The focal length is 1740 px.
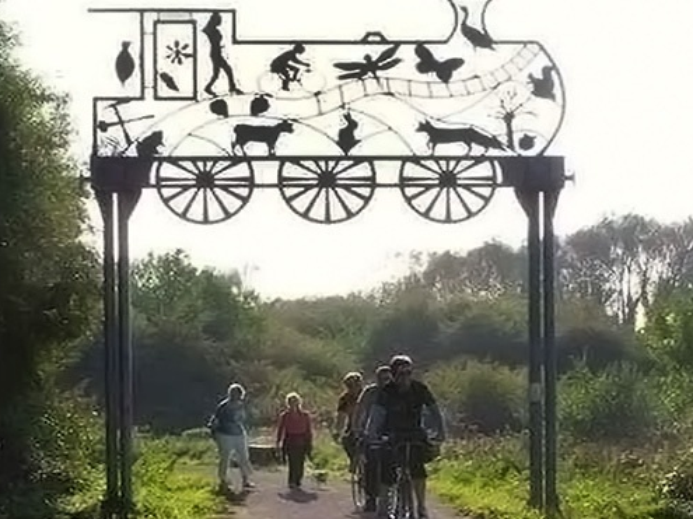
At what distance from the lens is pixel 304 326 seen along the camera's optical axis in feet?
204

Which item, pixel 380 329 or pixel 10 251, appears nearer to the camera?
pixel 10 251

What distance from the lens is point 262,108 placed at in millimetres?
17630

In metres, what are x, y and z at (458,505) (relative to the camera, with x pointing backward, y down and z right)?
(-20.08, 2.84, 1.29)

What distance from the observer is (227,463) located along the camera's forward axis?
22.0m

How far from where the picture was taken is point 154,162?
57.4 feet

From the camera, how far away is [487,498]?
792 inches

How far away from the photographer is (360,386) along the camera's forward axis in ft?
68.0

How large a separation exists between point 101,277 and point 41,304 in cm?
85

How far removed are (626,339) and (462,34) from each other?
3173 centimetres

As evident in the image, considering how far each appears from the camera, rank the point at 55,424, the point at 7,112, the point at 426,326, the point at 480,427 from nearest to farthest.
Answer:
the point at 7,112 → the point at 55,424 → the point at 480,427 → the point at 426,326

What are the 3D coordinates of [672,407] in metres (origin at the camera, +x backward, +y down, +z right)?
(-32.25, 2.74, 6.03)

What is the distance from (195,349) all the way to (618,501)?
26.9m

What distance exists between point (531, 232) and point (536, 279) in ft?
1.69

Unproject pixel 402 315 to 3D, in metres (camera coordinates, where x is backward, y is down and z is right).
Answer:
(-53.84, 1.73, 1.73)

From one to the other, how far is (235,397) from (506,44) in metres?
6.71

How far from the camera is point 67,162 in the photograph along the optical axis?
19830 mm

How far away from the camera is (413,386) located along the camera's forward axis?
1637 centimetres

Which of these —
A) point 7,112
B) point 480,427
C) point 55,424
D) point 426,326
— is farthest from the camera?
point 426,326

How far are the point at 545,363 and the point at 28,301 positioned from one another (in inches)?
227

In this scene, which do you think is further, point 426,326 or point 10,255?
point 426,326

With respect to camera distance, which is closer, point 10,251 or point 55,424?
point 10,251

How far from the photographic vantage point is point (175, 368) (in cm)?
4466
